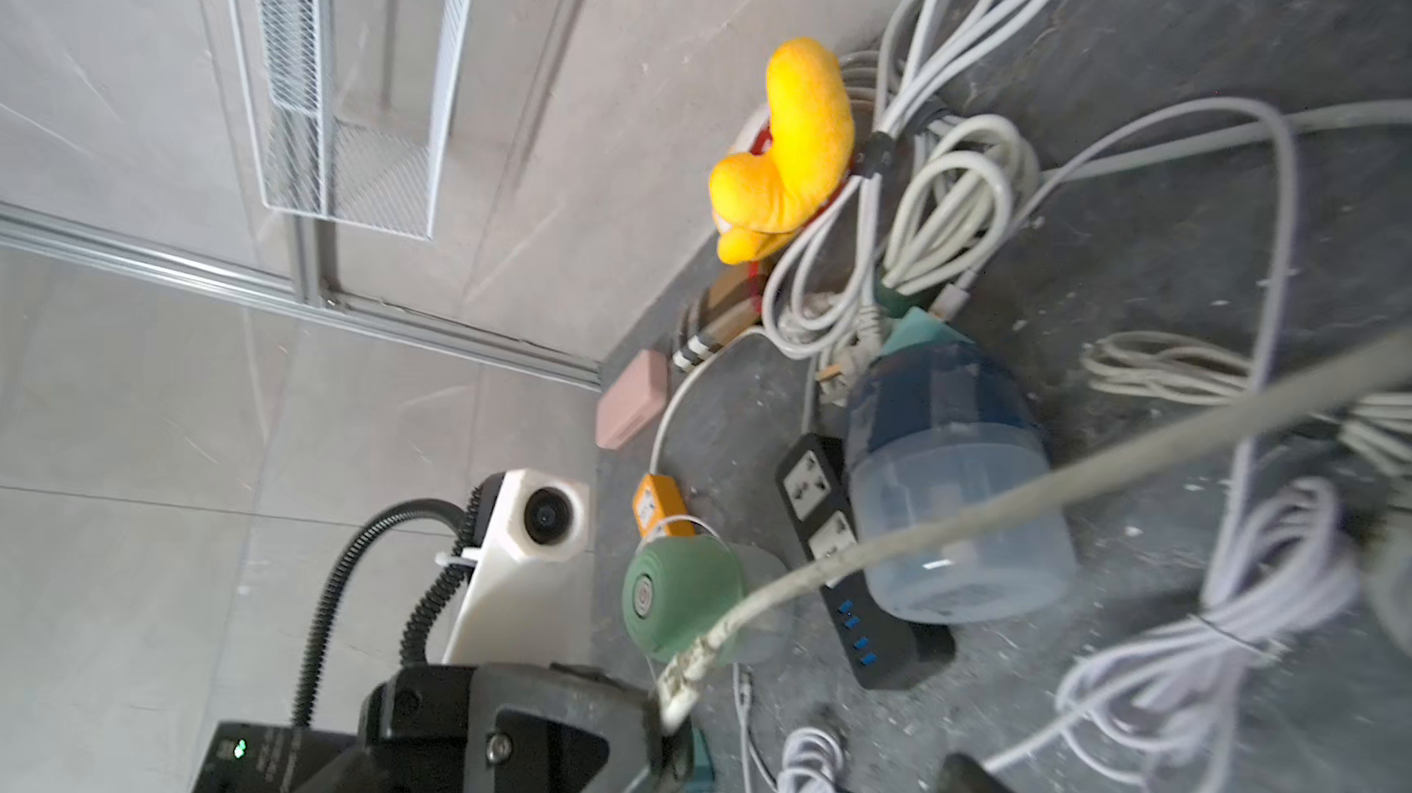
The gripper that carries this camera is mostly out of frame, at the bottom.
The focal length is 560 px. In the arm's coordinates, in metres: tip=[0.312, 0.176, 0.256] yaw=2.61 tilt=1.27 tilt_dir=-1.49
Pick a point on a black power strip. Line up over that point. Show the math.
Black power strip: at (895, 652)
Spot straight below the gripper: (1269, 760)
Offset right in the picture ≈ -0.128 m
Offset up in the picture ≈ 0.046 m
Picture right, in the arm's axes = (cos(yaw), sin(yaw)) = (cos(2.61), sin(2.61)) = (-0.862, 0.507)
Picture up, in the arm's axes = (-sin(yaw), cos(yaw)) = (-0.507, -0.862)
Move = offset right × picture right + offset up × picture up = -0.128 × (-0.862, 0.507) + 0.046 × (-0.507, -0.862) = (0.087, -0.105) m
Goal = tip + move = (0.312, 0.176) + (0.087, -0.105) = (0.399, 0.071) m
Distance to move = √(0.087² + (-0.105)²) = 0.136 m
Lined up before the move (within 0.02 m)? 0.136 ≥ 0.02, so no
